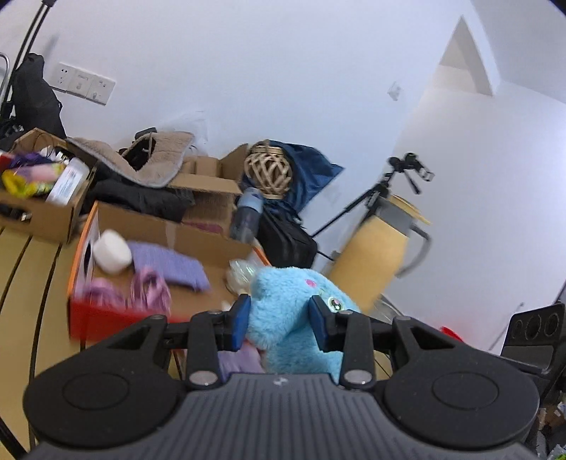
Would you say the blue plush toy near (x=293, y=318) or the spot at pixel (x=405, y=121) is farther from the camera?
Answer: the spot at pixel (x=405, y=121)
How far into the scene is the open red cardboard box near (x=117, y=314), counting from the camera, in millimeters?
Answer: 212 mm
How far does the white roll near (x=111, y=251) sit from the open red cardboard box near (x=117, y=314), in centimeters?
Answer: 14.2 cm
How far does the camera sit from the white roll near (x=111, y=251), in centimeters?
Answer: 31.6 cm
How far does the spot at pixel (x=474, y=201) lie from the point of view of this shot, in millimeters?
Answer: 1768 mm
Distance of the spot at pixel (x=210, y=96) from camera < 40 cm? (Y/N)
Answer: N
